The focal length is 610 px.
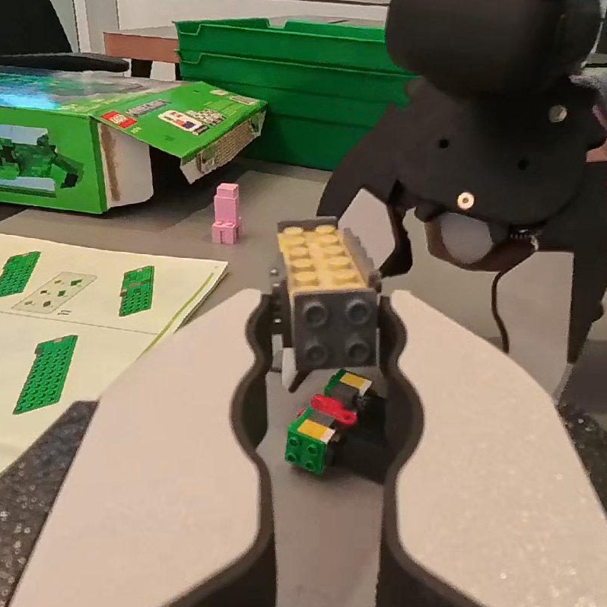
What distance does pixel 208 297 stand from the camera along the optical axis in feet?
1.237

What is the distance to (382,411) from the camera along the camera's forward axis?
0.853 feet

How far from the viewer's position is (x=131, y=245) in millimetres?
447

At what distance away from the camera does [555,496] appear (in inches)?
3.01

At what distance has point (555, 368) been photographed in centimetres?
22.0

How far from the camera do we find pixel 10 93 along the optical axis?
517mm

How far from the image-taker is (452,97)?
0.232 meters

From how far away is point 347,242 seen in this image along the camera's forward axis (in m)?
0.141

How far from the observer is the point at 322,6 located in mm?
4071
